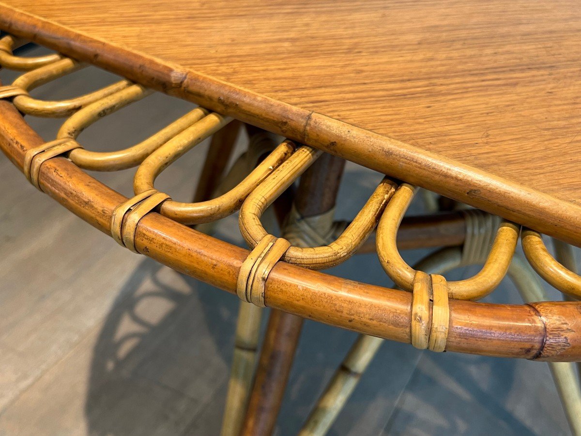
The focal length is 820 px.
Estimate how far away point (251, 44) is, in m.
0.604
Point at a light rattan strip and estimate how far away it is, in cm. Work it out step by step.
Position in the image: (133, 216)
Endpoints: (115, 239), (154, 189)
Span in pixels = √((154 - 115)² + (239 - 189)²) = 63 px
Real span ≈ 3.8 cm
Depth = focal length · real span / span in pixels = 820 · 3.8 / 63 = 49.5 cm
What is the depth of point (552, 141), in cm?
52.7
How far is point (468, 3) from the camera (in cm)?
67.5
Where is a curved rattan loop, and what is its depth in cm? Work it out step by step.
Position in the image: (214, 204)
Endpoints: (133, 182), (288, 157)
Span in pixels = √((288 - 133)² + (182 - 157)²) = 157 px
Real span ≈ 10.0 cm
Depth = focal length · real span / span in pixels = 820 · 10.0 / 157 = 52.2 cm
